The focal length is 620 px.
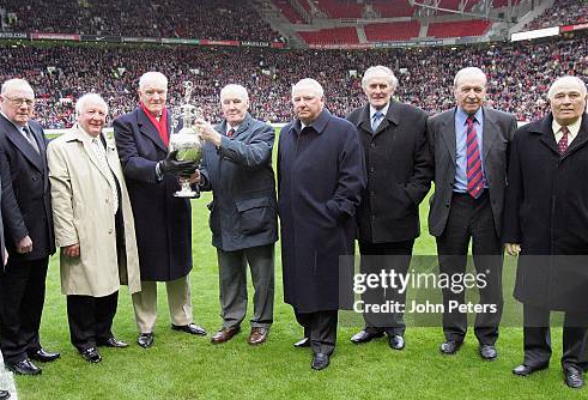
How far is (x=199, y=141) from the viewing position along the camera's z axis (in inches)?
181

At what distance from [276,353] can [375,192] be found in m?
1.57

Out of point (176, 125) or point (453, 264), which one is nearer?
point (453, 264)

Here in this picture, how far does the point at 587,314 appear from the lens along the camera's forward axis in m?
4.45

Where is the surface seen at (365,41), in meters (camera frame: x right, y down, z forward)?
(5.97, -13.22, 51.83)

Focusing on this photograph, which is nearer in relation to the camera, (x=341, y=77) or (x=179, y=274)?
(x=179, y=274)

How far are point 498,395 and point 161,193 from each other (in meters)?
3.04

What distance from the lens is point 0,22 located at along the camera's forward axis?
4009 centimetres

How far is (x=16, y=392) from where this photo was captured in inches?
170

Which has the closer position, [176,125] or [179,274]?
[179,274]

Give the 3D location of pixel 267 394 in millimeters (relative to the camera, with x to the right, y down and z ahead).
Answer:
(-186, 1369, 4318)

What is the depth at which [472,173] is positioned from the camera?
476 cm

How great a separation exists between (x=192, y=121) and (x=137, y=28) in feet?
141

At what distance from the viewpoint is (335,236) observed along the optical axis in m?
4.82

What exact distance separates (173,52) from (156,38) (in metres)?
2.04

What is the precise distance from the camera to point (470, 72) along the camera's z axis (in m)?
4.81

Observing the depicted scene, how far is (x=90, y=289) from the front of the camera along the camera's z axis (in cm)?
477

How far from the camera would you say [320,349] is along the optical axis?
16.1 ft

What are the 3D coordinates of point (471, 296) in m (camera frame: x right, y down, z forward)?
(1.46, 0.80, 5.13)

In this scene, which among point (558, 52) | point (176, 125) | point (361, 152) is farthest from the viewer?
point (558, 52)

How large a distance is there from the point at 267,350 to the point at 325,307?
0.73 m

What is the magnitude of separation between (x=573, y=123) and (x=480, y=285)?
1409mm

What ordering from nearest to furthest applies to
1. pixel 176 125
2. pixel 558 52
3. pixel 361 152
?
pixel 361 152
pixel 176 125
pixel 558 52
